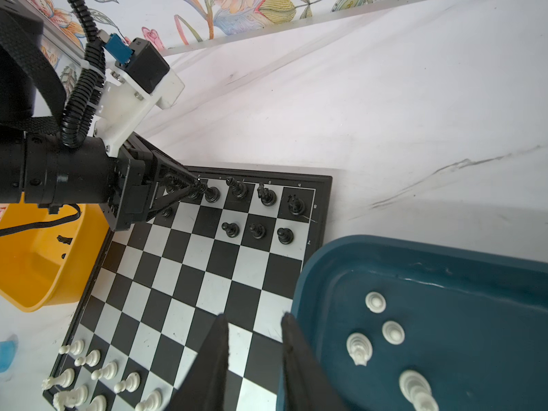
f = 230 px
So, the board @ (x=175, y=273) or the white pawn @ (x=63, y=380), which would you say is farther from the gripper's fingertips?
a: the board
b: the white pawn
=> b
Hey, the gripper's getting a bit close to the blue tray @ (x=492, y=315) — which way should it scoot sideways to back off?
a: right
b: left
=> b
Destination is the blue tray @ (x=492, y=315). Moving the board @ (x=175, y=273) there: closer to the camera or farther from the camera?
a: farther
b: closer
=> b
